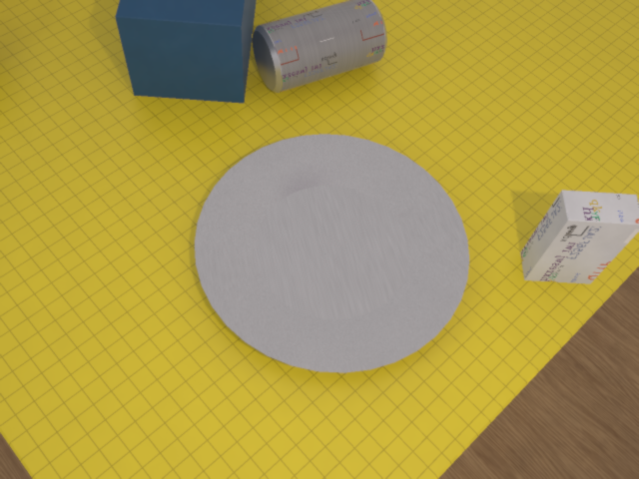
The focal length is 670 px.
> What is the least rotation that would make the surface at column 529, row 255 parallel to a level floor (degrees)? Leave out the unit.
90
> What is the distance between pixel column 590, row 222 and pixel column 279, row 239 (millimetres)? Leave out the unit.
253
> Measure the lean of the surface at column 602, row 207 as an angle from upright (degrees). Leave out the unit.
90
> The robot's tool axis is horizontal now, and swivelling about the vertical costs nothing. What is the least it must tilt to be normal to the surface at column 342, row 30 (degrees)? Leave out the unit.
58
